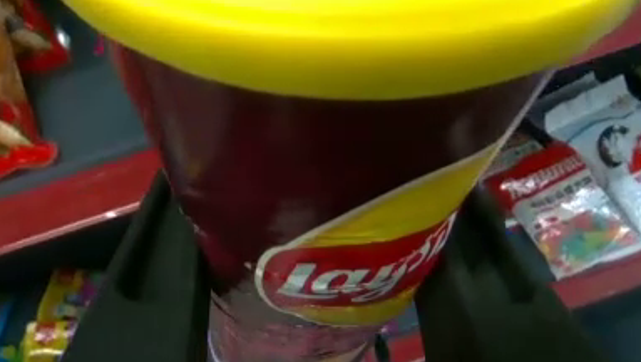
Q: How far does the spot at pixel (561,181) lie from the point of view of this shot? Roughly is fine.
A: approx. 77 centimetres
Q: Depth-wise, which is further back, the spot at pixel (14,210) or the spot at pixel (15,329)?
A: the spot at pixel (15,329)
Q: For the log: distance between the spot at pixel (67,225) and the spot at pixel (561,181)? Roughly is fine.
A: approx. 63 centimetres
